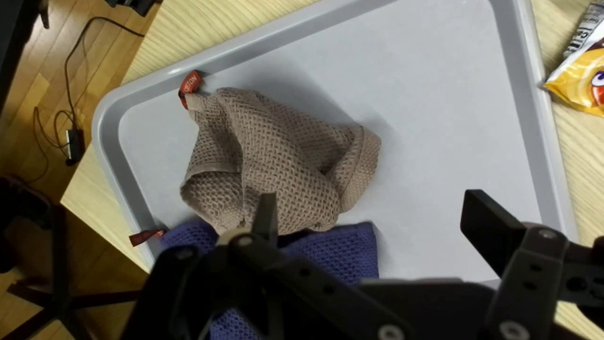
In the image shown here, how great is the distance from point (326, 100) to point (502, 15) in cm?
15.1

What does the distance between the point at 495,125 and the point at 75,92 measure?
138.3 cm

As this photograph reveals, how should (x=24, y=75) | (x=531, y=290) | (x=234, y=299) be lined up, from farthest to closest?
(x=24, y=75) > (x=234, y=299) > (x=531, y=290)

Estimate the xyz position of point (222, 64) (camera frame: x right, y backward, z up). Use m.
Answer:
(-0.076, -0.317, 0.093)

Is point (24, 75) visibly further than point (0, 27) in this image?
Yes

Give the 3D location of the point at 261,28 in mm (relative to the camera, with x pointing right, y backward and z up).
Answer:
(-37, -294, 118)

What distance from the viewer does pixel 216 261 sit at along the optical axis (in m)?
0.109

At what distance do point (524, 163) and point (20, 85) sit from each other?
1.608m

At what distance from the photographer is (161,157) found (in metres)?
0.365

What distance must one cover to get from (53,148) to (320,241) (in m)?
1.400

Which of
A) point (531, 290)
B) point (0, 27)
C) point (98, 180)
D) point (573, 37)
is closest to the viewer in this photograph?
point (531, 290)

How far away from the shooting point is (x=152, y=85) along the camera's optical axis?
0.331 m

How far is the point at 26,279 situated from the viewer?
1.510 m

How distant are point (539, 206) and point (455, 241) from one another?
7.5cm

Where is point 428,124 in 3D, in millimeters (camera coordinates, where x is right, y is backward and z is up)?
(107, -299, 36)

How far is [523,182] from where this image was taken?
29.5 cm

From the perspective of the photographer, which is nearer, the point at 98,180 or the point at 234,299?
the point at 234,299

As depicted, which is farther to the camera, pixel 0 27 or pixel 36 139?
pixel 36 139

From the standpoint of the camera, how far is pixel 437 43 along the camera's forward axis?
0.923 ft

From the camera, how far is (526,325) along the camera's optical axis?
69 mm

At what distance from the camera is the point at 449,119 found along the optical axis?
29.4 cm

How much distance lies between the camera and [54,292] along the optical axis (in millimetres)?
1307

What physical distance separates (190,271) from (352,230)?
0.824ft
